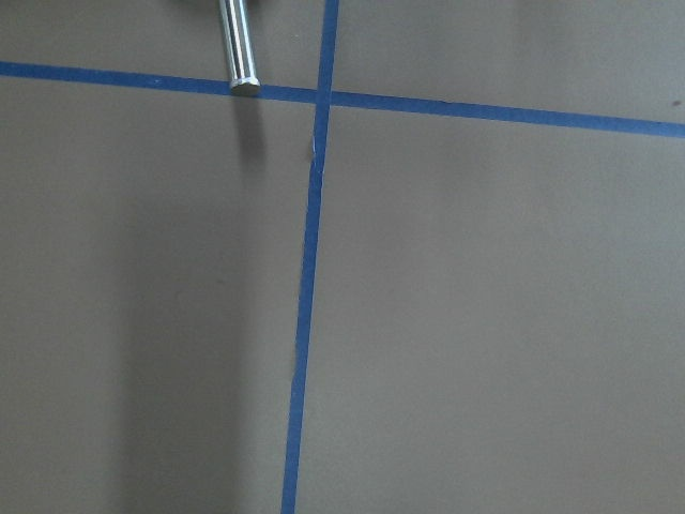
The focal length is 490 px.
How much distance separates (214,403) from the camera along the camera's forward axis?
35.7 centimetres

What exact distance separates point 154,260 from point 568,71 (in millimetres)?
330

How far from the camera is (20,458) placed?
35.3 cm

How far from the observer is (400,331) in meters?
0.360

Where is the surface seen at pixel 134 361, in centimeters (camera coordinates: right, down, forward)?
(-15.0, 7.6, 35.4)

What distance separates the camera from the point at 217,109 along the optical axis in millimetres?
353

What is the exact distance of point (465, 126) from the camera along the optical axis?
14.13 inches

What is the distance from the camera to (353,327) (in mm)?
359

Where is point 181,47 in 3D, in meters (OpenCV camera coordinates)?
(-0.115, -0.148, 0.351)

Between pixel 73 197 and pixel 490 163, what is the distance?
30.0cm

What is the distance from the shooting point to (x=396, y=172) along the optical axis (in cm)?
35.8

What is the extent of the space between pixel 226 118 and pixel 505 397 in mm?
287

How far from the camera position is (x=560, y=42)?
0.360 m

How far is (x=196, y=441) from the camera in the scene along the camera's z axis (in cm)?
35.7

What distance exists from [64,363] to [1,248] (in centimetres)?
9.3

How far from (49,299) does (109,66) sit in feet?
0.559

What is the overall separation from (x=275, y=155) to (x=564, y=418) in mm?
286

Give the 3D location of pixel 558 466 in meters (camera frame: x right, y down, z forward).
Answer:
(0.159, 0.156, 0.366)
